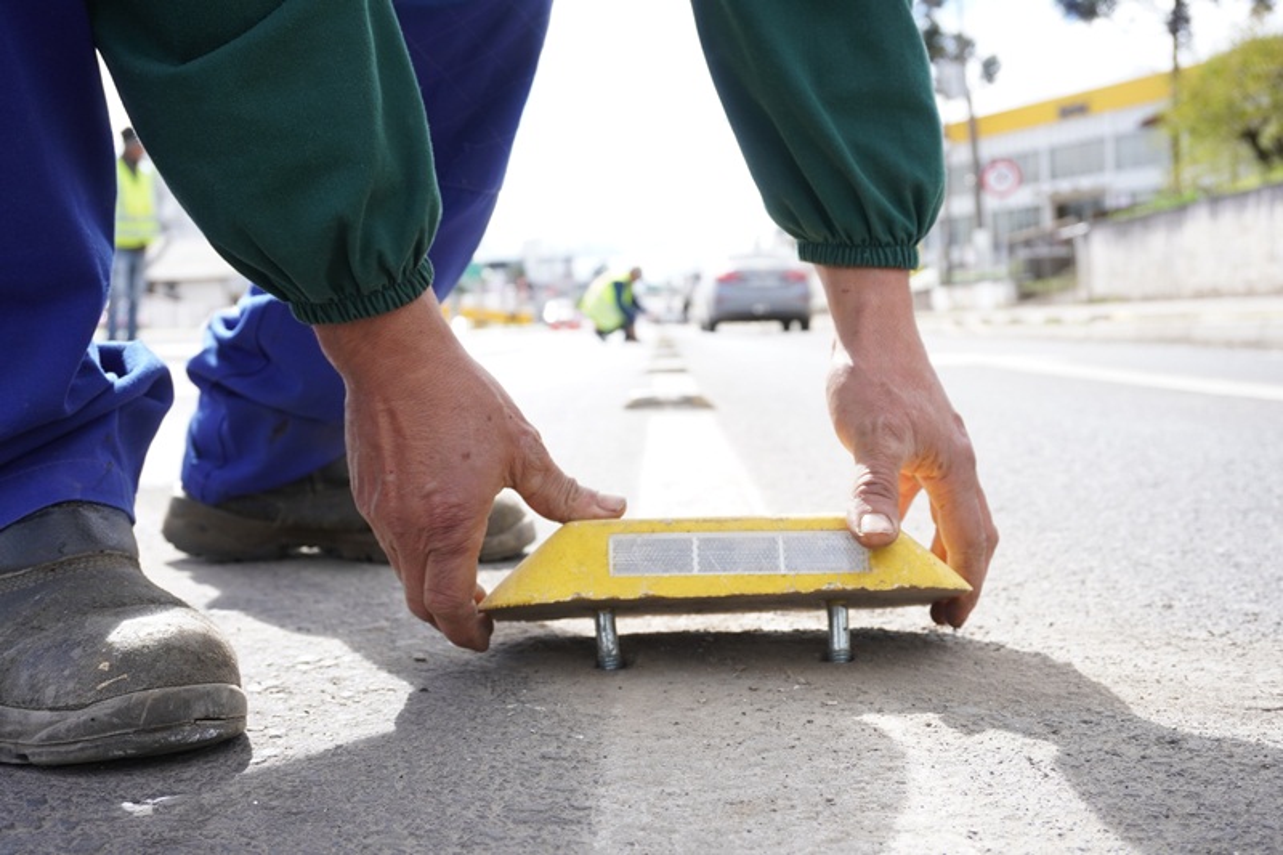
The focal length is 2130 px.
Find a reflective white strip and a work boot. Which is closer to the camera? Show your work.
Reflective white strip: at (735, 554), depth ≈ 123.2 cm
Work boot: at (315, 522), depth ≈ 163.4 cm
Depths: 123.2 < 163.4
Closer to the camera: reflective white strip
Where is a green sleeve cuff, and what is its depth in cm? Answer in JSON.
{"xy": [368, 300], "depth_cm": 114.4}
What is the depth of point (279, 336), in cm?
155.8
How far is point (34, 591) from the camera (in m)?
1.174
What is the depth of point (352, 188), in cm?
110.7
